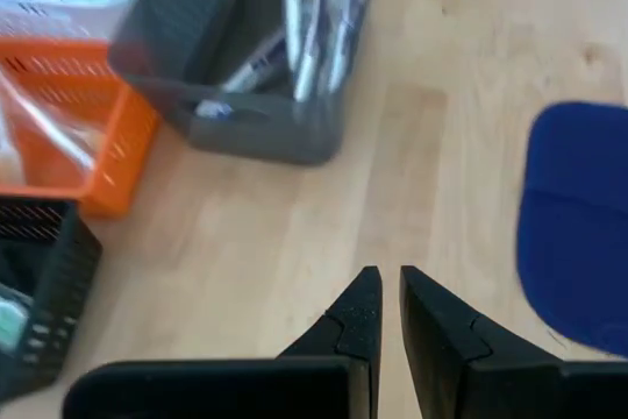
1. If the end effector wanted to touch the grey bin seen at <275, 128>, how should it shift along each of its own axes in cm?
left: 5.7 cm / up: 2.6 cm / forward: 13.4 cm
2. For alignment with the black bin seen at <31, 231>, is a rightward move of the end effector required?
no
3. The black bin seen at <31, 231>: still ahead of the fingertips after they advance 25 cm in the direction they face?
no
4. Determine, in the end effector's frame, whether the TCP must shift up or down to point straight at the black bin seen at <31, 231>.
down
